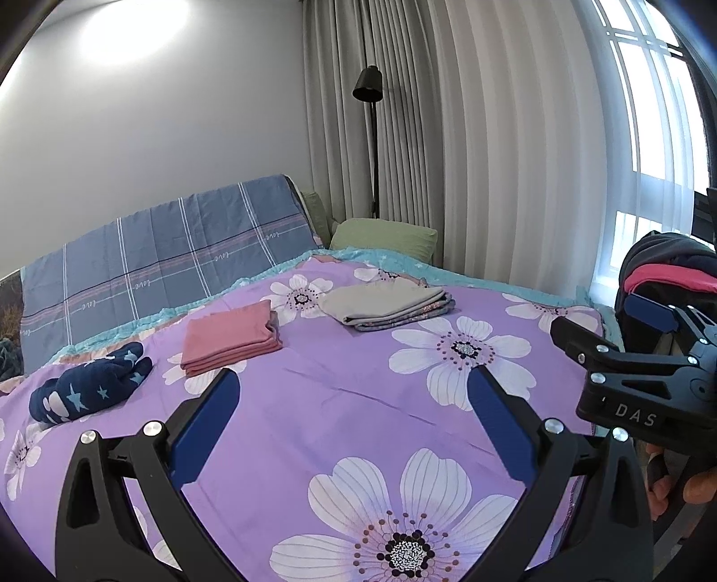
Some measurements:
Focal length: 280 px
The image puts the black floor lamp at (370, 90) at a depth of 923 millimeters.
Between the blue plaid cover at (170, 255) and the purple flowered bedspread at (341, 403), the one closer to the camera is the purple flowered bedspread.
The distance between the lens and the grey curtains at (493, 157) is 880 millimeters.
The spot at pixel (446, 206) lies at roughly 1101 millimeters from the camera.
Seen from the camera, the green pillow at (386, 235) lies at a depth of 1154 millimeters.
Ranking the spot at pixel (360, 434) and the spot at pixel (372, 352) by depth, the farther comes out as the spot at pixel (372, 352).
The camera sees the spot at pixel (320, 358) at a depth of 448 millimeters.
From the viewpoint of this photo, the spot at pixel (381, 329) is 518 millimeters away.
